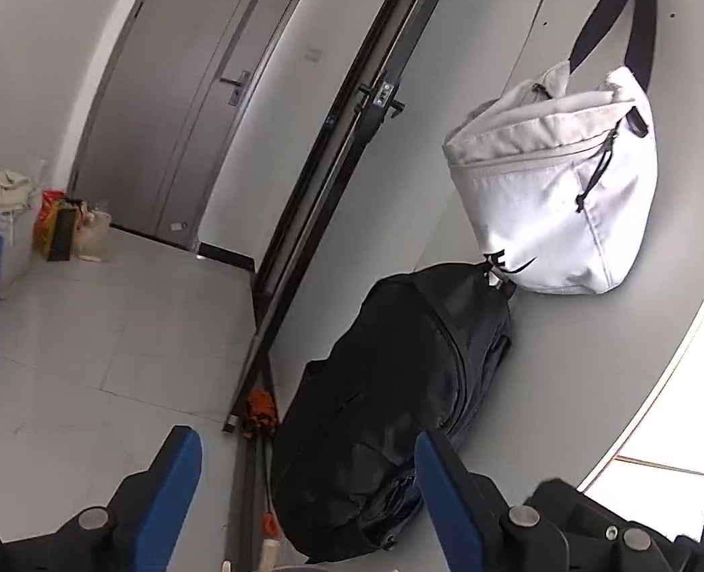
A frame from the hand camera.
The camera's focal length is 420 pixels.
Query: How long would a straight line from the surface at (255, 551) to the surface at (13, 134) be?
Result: about 1695 millimetres
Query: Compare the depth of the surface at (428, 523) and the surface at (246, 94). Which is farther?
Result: the surface at (246, 94)
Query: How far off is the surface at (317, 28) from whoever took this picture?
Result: about 1961 millimetres
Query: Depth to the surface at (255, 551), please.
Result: about 739 millimetres
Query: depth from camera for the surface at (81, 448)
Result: about 762 millimetres
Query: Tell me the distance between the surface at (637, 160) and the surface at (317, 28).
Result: about 2129 millimetres
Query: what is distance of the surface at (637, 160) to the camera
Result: about 319 millimetres
